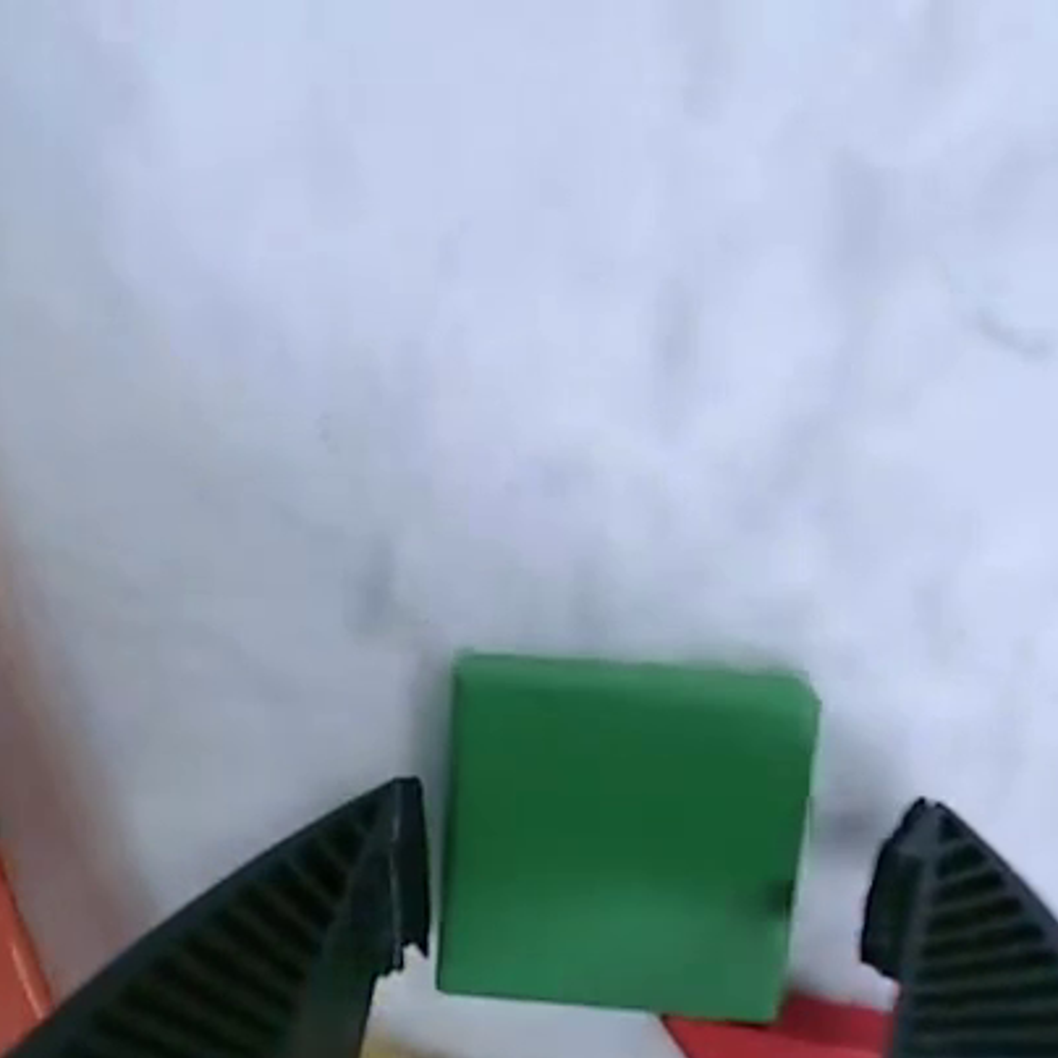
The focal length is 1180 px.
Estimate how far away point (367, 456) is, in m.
0.118
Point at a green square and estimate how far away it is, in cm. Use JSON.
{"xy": [624, 826], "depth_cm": 11.7}
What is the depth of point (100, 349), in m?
0.117
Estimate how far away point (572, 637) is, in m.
0.121
